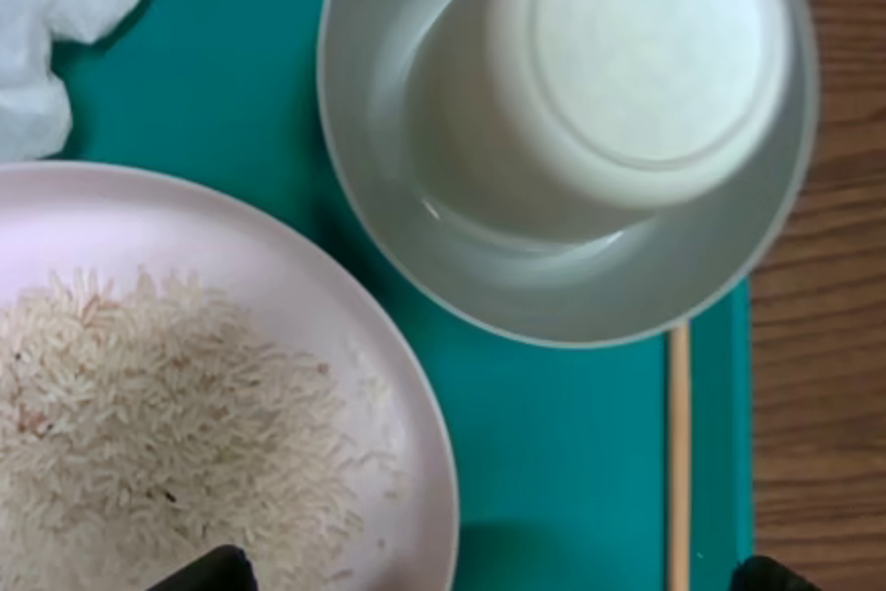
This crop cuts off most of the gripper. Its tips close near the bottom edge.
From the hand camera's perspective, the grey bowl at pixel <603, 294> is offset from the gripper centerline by 1.0 cm up.
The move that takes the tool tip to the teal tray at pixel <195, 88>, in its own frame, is 8.1 cm left, 5.8 cm up and 11.9 cm forward.
